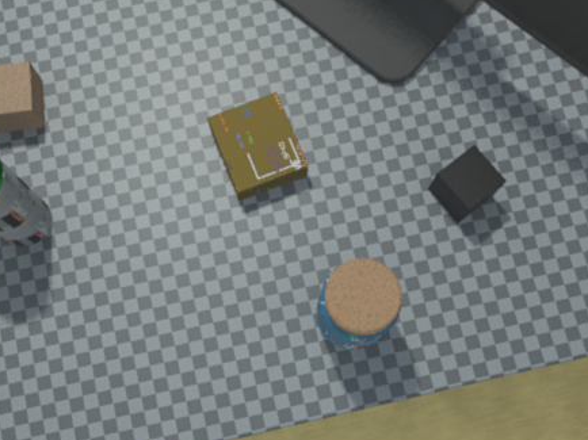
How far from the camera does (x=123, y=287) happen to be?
68.5 centimetres

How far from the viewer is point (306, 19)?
2.495ft

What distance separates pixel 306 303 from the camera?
68.4 centimetres

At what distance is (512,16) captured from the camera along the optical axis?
667mm

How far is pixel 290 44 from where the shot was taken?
76.2 centimetres

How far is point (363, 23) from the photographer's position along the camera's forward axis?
75.9 cm

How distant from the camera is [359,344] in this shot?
62.8 cm

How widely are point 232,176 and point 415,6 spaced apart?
0.882 ft

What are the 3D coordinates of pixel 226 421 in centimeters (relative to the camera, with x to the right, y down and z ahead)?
(-6.3, 19.0, 65.1)

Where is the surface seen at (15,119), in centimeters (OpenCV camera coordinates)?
(-27.7, -9.9, 70.6)

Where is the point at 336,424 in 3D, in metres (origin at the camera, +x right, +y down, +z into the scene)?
(0.077, 0.369, 1.255)

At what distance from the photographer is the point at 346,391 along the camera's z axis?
661 mm

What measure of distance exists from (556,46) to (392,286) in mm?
268

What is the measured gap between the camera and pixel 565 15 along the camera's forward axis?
24.39 inches
